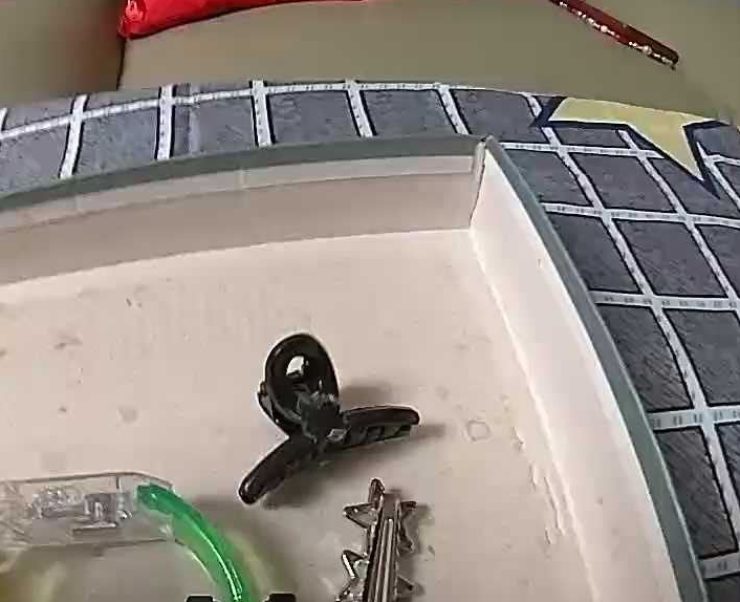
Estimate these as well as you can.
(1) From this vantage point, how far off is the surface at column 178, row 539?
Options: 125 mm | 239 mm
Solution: 125 mm
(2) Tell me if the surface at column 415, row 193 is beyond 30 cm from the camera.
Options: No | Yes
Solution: No
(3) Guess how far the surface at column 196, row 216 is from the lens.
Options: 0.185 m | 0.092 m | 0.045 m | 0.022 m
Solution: 0.185 m
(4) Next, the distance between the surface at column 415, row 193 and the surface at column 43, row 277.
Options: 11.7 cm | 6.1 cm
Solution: 11.7 cm
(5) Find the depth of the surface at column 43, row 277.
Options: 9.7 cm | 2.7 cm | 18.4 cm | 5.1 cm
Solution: 18.4 cm
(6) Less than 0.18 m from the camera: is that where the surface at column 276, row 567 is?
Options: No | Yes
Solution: Yes
